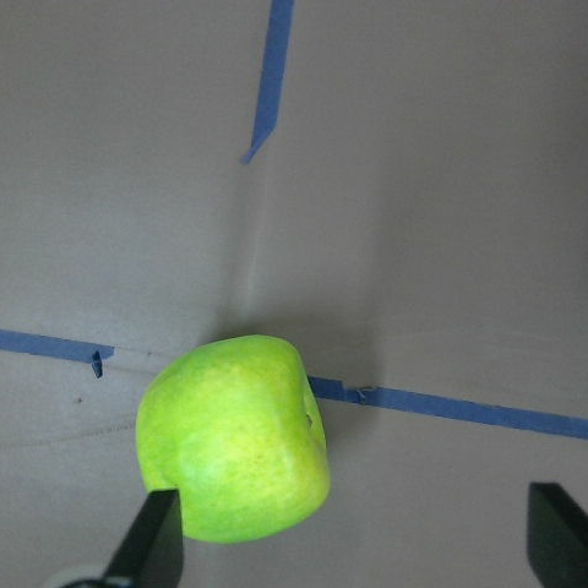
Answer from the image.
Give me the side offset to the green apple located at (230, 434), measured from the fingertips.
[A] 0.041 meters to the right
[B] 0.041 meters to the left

[B]

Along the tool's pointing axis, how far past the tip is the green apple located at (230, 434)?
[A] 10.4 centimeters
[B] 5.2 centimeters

[B]

